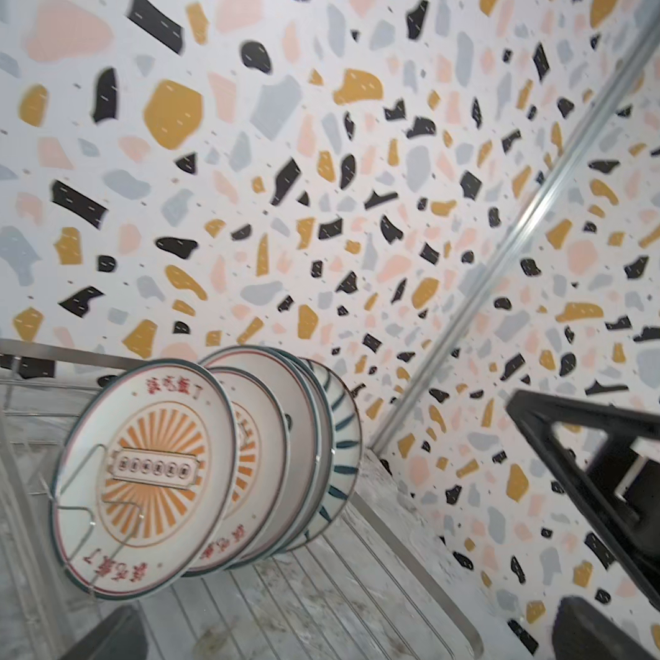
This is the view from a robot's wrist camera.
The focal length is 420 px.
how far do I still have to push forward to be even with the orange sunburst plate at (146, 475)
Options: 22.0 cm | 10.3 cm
22.0 cm

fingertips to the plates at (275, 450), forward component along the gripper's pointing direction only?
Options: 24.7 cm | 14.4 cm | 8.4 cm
24.7 cm

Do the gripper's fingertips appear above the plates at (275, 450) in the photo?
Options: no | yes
no

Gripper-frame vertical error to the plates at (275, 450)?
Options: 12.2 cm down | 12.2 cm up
12.2 cm down

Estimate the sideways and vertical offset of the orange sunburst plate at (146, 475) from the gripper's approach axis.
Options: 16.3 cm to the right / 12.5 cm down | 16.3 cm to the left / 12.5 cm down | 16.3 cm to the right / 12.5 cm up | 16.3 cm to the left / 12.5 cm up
16.3 cm to the left / 12.5 cm down

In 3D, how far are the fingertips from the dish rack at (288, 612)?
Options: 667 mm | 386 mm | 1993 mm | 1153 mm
386 mm

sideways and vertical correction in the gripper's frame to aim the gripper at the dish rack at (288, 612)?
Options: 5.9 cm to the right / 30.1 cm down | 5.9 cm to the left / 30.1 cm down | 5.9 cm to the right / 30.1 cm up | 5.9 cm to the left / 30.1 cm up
5.9 cm to the left / 30.1 cm down

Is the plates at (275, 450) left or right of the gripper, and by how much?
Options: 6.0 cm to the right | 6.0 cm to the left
6.0 cm to the left

